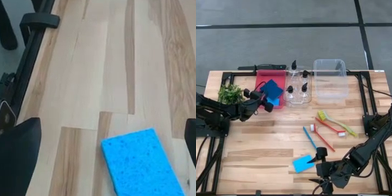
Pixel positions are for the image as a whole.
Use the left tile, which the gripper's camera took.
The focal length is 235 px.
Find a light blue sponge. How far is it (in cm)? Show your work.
Position in the image: (145, 172)
Opposite edges: (113, 188), (173, 169)
Span in the image = √((173 - 113)² + (188 - 169)²) = 63 px
Actual span ≈ 6.6 cm
Distance from the camera = focal length · actual span / span in the image = 235 · 6.6 / 63 = 24.6 cm
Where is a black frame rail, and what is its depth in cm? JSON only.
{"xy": [16, 75], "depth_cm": 33.1}
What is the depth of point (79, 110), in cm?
30.1
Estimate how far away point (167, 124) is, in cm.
29.0
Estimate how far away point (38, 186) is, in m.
0.251
